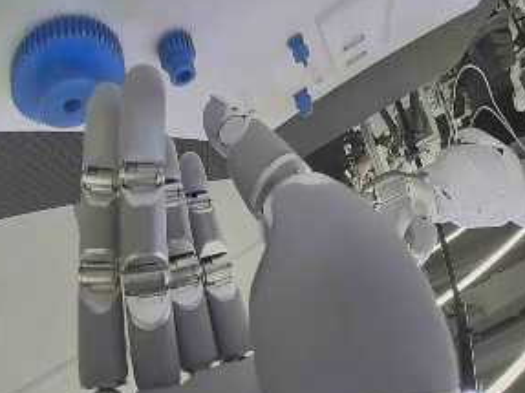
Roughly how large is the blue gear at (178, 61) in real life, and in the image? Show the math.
Real span: about 2.6 cm
Edge pixels: (171, 31), (184, 84)
Apparent span = sqrt((184 - 171)^2 + (84 - 31)^2) = 55 px
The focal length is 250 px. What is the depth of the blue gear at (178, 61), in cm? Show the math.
Distance from the camera = focal length * real span / apparent span = 250 * 2.6 / 55 = 11.8 cm
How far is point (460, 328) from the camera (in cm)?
58.3
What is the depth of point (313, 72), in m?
0.248
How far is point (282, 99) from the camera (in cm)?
27.8
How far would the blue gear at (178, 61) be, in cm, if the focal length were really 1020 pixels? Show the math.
Distance from the camera = focal length * real span / apparent span = 1020 * 2.6 / 55 = 48.2 cm
